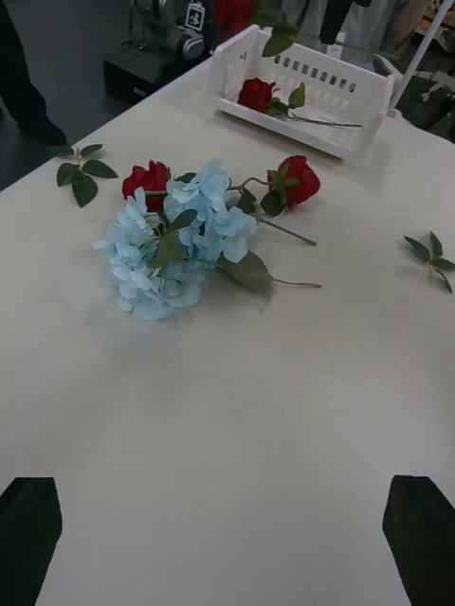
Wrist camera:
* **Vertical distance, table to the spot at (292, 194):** 2.8 cm
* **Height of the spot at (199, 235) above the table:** 6.0 cm
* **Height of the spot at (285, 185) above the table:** 4.3 cm
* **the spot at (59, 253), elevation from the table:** 0.0 cm
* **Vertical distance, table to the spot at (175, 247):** 6.5 cm
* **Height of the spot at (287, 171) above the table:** 5.7 cm
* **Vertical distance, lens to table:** 39.0 cm
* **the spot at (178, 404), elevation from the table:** 0.0 cm
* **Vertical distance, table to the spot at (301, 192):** 3.6 cm
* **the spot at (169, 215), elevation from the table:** 6.6 cm
